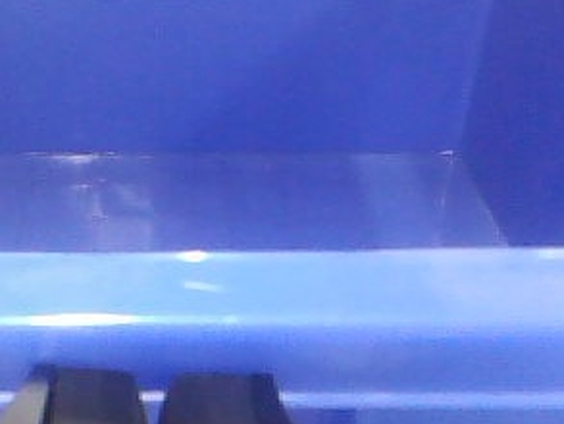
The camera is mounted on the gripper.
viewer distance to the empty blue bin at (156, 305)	125 millimeters
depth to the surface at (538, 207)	380 millimeters
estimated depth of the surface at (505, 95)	417 millimeters
